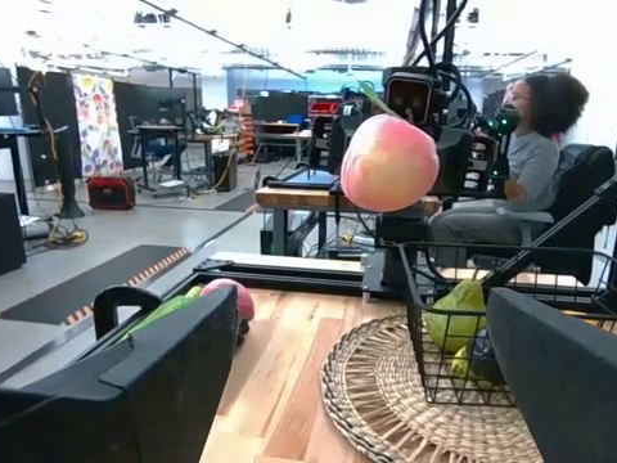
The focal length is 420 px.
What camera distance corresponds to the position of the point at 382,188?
34.4 centimetres

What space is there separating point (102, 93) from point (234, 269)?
543.2cm

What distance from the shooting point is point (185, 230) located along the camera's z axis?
13.509 feet

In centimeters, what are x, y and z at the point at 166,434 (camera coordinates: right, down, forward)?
(-2.3, 3.3, 7.0)

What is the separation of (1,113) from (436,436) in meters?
4.579

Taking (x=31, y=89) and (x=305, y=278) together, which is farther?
(x=31, y=89)

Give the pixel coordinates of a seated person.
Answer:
(535, 139)

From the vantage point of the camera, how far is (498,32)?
15.079ft

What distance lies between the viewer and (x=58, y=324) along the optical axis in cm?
236.3

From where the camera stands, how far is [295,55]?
516.3 centimetres

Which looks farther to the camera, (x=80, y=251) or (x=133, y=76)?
(x=133, y=76)

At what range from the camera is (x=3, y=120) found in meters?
3.834

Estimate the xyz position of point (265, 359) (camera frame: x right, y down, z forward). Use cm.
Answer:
(-5.4, 16.3, 53.4)

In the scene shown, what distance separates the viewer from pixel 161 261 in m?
3.301

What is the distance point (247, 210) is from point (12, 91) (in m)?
2.408

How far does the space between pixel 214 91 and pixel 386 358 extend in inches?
215.14

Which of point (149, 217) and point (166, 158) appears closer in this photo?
point (149, 217)

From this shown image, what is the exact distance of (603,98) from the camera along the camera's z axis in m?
4.291
